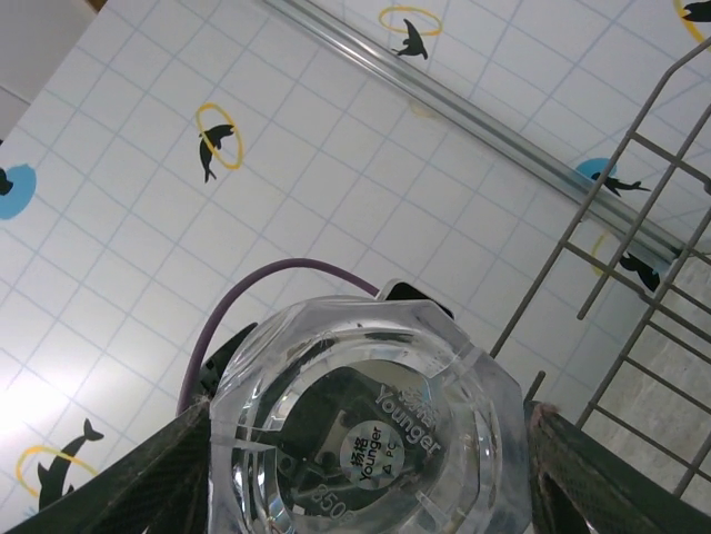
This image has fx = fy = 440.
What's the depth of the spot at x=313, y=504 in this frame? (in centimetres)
around 8 cm

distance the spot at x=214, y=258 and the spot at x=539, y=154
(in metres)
around 0.51 m

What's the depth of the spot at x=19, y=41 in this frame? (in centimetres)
around 94 cm

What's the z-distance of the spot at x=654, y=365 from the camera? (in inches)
around 20 in

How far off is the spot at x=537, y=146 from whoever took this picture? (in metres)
around 0.64 m

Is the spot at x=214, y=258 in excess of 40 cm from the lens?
yep

